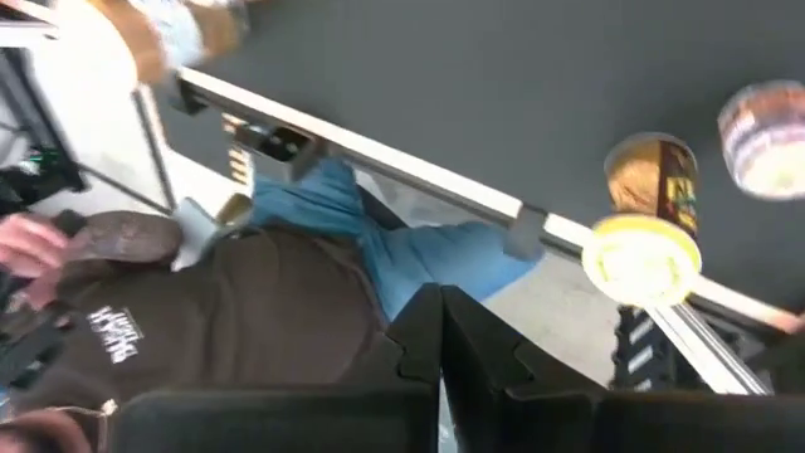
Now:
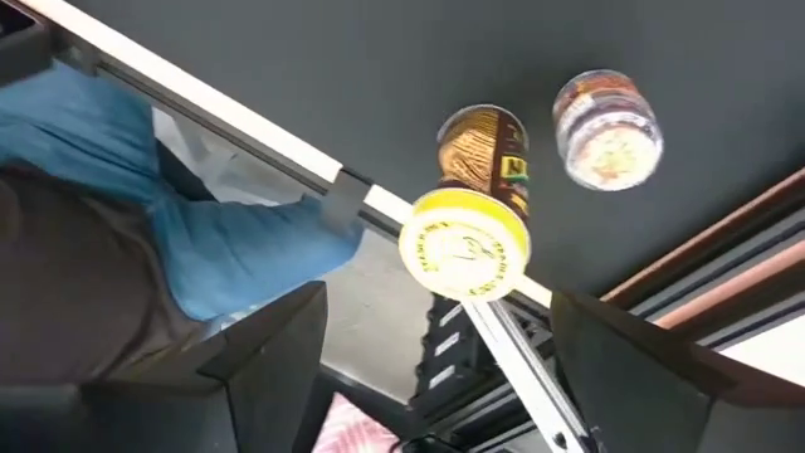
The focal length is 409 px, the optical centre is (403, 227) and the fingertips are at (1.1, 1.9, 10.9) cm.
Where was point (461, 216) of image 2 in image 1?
[634, 237]
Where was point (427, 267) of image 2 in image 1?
[608, 279]
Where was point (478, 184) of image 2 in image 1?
[646, 208]
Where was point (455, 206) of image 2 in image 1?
[629, 229]
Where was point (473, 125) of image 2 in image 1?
[637, 157]
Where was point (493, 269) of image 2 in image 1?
[668, 280]
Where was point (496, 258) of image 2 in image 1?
[669, 270]
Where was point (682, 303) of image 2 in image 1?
out of view
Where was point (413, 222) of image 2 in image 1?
[592, 244]
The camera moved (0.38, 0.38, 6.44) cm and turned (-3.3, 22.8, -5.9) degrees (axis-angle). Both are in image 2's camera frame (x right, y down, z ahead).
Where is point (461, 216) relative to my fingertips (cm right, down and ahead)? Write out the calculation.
Match in image 1: (634, 237)
Lens distortion: small, but the shift is too small to rely on once the turn is undone
Estimated depth ≈ 14.9 cm
Right of the camera = (x - centre x) × depth / focal length = (461 - 403) × 14.9 / 409 = 2.1 cm
Down from the camera = (y - centre y) × depth / focal length = (216 - 227) × 14.9 / 409 = -0.4 cm
Offset = (right, down, depth) - fingertips = (2.1, -0.4, 14.9) - (1.1, 1.9, 10.9) = (1.0, -2.3, 4.0) cm
Would closing now pinch that exact spot? no
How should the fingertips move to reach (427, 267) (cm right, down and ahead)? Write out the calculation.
Match in image 1: (608, 279)
Lens distortion: small
With the camera's turn undone = (608, 279) rotated by (3.3, -22.8, 5.9) degrees = (426, 262)
Disparity in y = 262 - 267 = -5 px, too small to triangulate
Estimated depth ≈ 16.6 cm
Right of the camera = (x - centre x) × depth / focal length = (427 - 403) × 16.6 / 409 = 1.0 cm
Down from the camera = (y - centre y) × depth / focal length = (267 - 227) × 16.6 / 409 = 1.6 cm
Offset = (right, down, depth) - fingertips = (1.0, 1.6, 16.6) - (1.1, 1.9, 10.9) = (-0.1, -0.3, 5.7) cm
Would closing now pinch that exact spot? no
